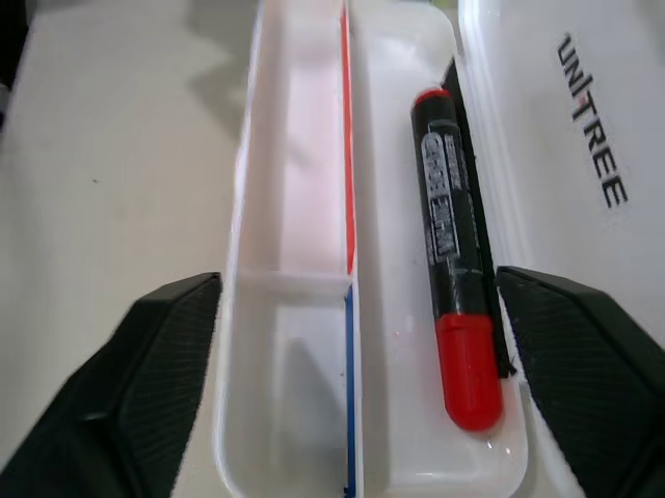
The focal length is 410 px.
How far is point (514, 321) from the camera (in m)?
0.096
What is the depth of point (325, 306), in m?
0.140
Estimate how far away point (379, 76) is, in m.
0.181
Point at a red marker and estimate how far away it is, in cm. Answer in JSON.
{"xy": [454, 301], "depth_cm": 12.9}
